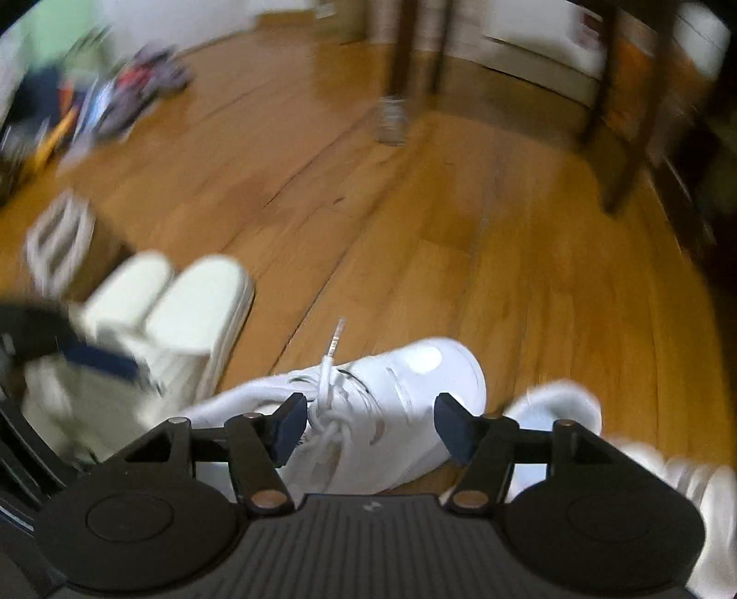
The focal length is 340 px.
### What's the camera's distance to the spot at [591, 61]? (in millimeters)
726 mm

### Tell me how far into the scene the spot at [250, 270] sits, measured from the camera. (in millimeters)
404 mm

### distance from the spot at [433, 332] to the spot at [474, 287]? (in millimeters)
90 mm

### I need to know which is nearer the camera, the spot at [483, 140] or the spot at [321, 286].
The spot at [321, 286]

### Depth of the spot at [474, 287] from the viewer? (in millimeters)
408 mm

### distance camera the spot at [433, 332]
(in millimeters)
368 mm

